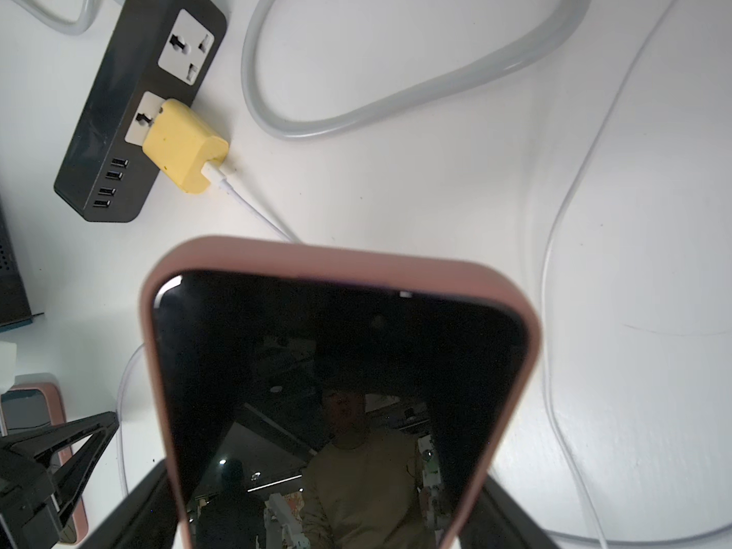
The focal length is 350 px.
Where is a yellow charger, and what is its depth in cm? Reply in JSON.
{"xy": [186, 153], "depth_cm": 22.9}
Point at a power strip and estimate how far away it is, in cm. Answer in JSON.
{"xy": [144, 98], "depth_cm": 22.2}
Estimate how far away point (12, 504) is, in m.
0.185
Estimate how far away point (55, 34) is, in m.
0.291
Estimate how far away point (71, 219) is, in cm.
30.7
